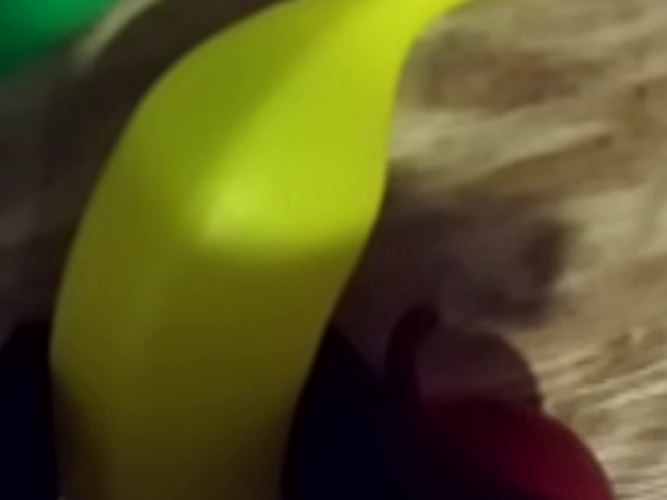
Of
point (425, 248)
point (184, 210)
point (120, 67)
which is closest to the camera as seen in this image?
point (184, 210)

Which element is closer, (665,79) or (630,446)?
(665,79)

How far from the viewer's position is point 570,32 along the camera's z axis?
0.13 meters

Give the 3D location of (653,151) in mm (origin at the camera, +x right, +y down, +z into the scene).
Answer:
(54, -15, 147)

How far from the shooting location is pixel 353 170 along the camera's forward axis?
10.5 cm

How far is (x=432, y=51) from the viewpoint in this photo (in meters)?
0.13

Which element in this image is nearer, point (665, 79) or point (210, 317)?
point (210, 317)

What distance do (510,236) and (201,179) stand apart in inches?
2.68

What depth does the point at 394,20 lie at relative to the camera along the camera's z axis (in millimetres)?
105

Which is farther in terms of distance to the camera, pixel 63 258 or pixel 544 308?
pixel 544 308

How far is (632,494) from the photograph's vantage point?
183 millimetres

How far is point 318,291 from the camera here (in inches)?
4.22

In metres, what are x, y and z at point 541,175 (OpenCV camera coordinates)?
(0.034, -0.012, 0.146)

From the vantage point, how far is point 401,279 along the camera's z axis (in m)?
0.15

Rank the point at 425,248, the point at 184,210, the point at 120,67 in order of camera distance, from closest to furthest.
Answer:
the point at 184,210 → the point at 120,67 → the point at 425,248

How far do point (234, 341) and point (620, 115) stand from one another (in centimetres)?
7.6

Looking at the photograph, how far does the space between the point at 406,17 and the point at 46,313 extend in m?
0.07

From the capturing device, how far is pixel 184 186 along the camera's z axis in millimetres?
98

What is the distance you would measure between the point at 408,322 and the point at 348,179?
0.06m

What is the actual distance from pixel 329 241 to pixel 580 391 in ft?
0.28

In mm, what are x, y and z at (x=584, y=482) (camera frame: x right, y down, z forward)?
(39, 35, 135)

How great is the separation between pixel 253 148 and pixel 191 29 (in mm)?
33

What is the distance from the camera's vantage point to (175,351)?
103 mm
